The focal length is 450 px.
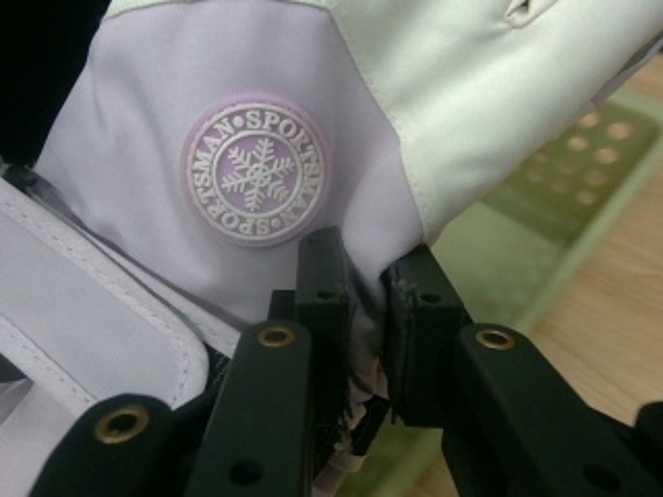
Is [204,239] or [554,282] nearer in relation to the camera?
[204,239]

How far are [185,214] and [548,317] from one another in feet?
0.705

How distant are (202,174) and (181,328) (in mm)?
31

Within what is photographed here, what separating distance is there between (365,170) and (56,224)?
2.52 inches

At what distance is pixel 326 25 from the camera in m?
0.088

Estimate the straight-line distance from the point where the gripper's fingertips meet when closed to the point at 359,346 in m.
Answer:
0.023

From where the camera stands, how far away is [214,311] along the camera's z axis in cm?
9.4

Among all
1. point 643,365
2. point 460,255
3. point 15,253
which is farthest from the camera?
point 460,255

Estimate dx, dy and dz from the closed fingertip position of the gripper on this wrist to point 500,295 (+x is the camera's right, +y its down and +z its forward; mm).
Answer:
(89, 19, 140)

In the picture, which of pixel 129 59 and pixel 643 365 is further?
pixel 643 365

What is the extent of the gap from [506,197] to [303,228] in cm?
22.6

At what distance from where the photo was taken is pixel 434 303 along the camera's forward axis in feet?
0.255

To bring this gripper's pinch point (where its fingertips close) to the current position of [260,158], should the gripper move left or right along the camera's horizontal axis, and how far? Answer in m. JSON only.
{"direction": "left", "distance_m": 0.019}

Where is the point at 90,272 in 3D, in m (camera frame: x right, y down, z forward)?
(-0.048, 0.005, 0.088)

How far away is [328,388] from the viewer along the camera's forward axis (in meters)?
0.078

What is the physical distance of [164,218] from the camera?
92 mm

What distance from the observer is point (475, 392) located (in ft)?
0.215

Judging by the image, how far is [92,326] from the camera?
0.086 meters

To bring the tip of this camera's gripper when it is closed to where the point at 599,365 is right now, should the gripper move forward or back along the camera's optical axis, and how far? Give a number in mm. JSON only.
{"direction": "forward", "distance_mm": 113}

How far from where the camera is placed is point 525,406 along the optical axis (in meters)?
0.057

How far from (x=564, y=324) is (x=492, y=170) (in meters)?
0.180

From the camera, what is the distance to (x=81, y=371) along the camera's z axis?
8.4cm

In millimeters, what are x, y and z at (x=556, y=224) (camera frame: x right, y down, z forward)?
(133, -14, 271)

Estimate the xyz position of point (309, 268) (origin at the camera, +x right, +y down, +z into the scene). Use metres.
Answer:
(-0.004, 0.004, 0.085)

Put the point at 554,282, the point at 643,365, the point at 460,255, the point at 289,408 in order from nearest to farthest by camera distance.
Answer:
the point at 289,408 → the point at 554,282 → the point at 643,365 → the point at 460,255

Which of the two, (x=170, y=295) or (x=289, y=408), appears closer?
(x=289, y=408)
